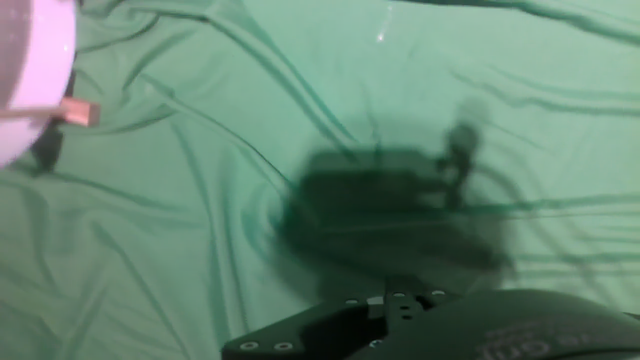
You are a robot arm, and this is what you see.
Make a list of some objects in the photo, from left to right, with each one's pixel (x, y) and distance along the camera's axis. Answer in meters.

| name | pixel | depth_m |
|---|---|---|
| pink round plate | [37, 37] | 0.378 |
| pink wooden block | [80, 112] | 0.402 |

